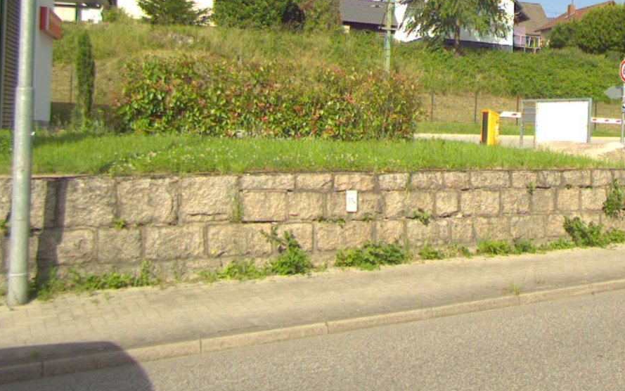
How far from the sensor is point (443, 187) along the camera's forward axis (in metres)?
8.02

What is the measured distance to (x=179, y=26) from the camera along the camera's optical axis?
4607 centimetres

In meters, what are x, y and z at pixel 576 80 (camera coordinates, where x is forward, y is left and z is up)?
(52.08, -20.79, 8.61)

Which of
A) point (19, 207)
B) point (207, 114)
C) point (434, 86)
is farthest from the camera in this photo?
point (434, 86)

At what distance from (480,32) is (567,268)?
59.2m

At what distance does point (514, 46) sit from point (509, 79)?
24.3ft

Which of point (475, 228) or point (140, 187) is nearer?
point (140, 187)

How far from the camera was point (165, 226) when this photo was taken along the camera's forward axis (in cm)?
666

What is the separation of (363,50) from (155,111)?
40851 millimetres

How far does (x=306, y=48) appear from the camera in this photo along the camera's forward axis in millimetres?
49413

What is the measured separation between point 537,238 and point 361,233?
8.35 ft

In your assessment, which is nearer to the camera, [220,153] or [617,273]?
[617,273]

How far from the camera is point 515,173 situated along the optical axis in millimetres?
8501

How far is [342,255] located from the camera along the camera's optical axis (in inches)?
292

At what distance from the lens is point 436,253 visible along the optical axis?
25.7 feet

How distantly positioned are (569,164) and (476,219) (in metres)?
1.73

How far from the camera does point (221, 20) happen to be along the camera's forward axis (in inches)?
2020

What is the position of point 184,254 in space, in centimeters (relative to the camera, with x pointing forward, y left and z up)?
(662, 116, -51)

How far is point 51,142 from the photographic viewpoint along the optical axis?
8384 millimetres

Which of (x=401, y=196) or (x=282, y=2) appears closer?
(x=401, y=196)

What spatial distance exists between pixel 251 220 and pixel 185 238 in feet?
2.21

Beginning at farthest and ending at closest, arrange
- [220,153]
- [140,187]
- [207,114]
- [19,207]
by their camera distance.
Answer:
[207,114], [220,153], [140,187], [19,207]

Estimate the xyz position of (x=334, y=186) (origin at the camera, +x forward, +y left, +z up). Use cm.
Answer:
(750, -25, 10)
